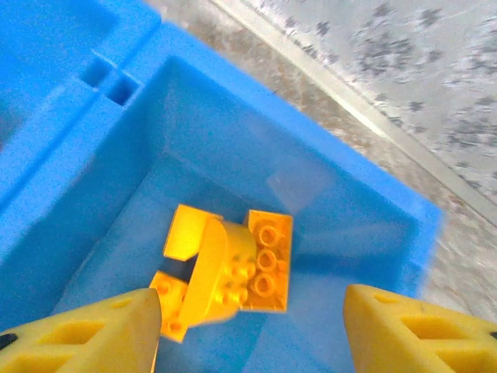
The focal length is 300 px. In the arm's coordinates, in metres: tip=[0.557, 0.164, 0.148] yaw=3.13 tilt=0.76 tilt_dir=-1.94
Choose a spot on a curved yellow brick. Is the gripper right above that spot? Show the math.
Curved yellow brick: pixel (217, 272)
Going straight down, the gripper lands at: (205, 288)
Error right in the image: about 0.006 m
Error up in the image: about 0.008 m
Image right, in the arm's axes = (cos(yaw), sin(yaw)) = (cos(3.13), sin(3.13)) = (-1.000, 0.012)
Image up, in the arm's axes = (-sin(yaw), cos(yaw)) = (-0.012, -1.000)
Move = error right * image right + error up * image up = 0.006 * (-1.000, 0.012) + 0.008 * (-0.012, -1.000) = (-0.006, -0.008) m
New position = tip + move = (0.557, 0.164) + (-0.006, -0.008) = (0.551, 0.156) m
Length of the move = sqrt((-0.006)^2 + (-0.008)^2) = 0.010 m
Lined up (within 0.02 m)? 0.010 < 0.02, so yes
